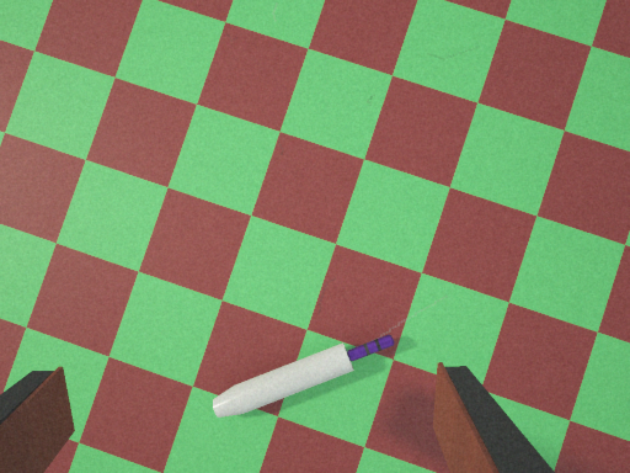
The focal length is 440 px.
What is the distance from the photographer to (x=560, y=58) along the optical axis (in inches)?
5.33

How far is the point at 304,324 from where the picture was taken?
0.441ft

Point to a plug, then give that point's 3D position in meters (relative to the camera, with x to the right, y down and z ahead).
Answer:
(294, 377), at (-0.006, 0.040, 0.126)

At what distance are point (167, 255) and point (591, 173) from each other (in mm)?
132

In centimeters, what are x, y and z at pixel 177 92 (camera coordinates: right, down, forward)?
(-4.3, -4.5, 13.8)

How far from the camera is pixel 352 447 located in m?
0.13

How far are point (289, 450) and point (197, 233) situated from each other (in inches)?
2.81

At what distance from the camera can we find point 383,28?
137 mm

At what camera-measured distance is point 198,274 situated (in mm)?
136

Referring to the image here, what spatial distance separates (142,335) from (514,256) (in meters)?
0.12

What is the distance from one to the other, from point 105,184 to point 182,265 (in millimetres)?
35

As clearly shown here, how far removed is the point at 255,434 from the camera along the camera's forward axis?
13.3cm

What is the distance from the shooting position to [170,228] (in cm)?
13.7

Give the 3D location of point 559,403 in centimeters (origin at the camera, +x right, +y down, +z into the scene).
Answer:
(7.3, 5.0, 13.1)

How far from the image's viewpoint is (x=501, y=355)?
132 mm
